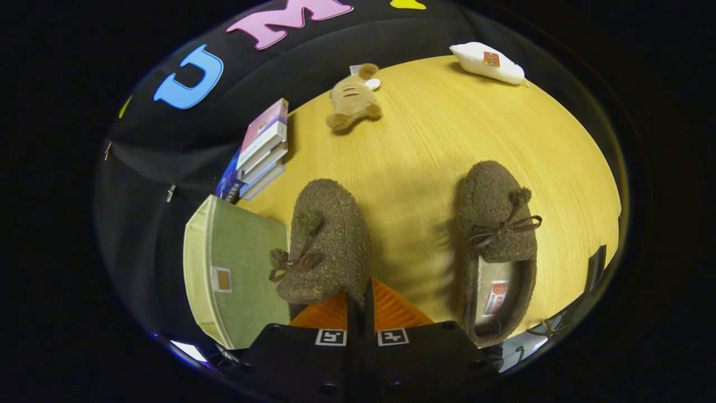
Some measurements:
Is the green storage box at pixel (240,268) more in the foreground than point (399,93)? Yes.
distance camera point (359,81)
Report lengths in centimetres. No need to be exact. 36 centimetres.
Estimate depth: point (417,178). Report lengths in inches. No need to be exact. 10 inches.
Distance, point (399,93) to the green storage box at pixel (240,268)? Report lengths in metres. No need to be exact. 0.50 metres.
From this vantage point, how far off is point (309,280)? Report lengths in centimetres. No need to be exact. 11 centimetres.
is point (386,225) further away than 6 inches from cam Yes.
